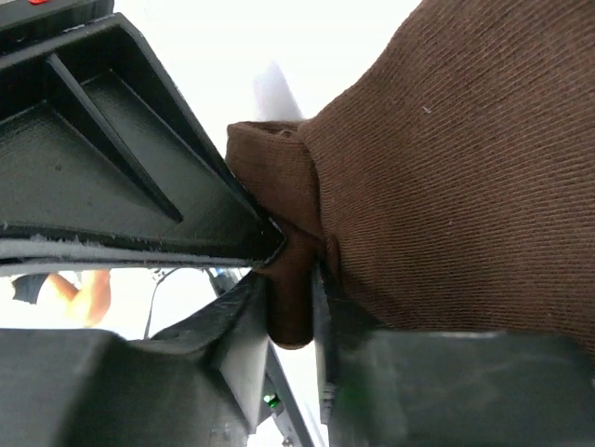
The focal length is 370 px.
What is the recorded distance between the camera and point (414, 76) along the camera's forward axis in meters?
0.08

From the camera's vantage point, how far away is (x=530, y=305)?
81 mm

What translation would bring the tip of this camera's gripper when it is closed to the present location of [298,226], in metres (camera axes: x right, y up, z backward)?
(0.003, 0.017, 0.018)

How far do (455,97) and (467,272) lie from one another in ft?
0.14

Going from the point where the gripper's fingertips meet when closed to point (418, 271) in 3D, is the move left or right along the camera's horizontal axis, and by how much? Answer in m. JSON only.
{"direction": "right", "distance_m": 0.039}

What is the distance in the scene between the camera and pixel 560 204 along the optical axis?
2.72 inches

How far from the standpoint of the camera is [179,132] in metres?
0.11

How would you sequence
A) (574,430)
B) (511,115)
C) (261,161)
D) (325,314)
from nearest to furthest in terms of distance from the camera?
(574,430), (511,115), (325,314), (261,161)

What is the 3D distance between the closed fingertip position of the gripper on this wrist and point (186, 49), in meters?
0.12

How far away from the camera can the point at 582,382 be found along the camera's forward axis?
0.103ft

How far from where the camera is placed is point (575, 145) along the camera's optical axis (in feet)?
0.21

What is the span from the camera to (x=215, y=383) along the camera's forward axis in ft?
0.22

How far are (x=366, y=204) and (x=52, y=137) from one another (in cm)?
8.7

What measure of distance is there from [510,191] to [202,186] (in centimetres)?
8.3

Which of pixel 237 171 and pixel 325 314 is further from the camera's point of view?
pixel 237 171

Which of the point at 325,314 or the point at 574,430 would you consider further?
the point at 325,314

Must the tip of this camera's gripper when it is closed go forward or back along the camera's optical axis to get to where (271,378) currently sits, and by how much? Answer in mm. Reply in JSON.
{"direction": "forward", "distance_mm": 154}

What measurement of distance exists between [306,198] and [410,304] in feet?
0.16

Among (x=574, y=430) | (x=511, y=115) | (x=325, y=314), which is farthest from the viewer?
(x=325, y=314)

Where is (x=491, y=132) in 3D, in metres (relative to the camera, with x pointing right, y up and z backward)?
(0.039, 0.019, -0.076)

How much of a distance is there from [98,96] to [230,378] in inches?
3.25

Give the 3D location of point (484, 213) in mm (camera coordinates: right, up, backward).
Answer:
(41, 2, -83)

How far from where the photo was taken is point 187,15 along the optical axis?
0.17 meters

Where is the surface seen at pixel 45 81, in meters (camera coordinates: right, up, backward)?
(-0.062, 0.034, -0.087)

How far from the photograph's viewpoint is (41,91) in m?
0.09

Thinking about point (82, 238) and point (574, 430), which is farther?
point (82, 238)

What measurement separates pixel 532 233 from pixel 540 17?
0.04 metres
